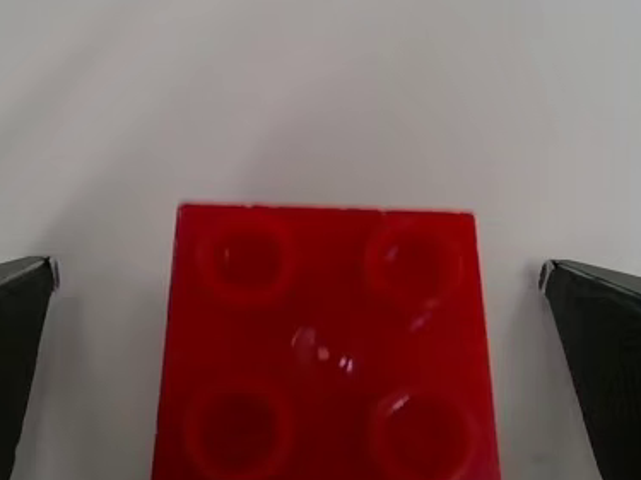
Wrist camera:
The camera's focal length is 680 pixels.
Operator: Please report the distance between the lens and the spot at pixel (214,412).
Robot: ~6.7 cm
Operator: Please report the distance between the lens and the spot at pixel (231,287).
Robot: ~7.2 cm
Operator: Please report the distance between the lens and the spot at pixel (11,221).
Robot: ~10.4 cm
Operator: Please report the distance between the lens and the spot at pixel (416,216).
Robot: ~7.5 cm
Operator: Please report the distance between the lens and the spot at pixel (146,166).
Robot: ~10.9 cm
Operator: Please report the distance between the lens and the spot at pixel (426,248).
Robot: ~7.5 cm
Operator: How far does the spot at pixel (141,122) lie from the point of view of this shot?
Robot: ~11.2 cm
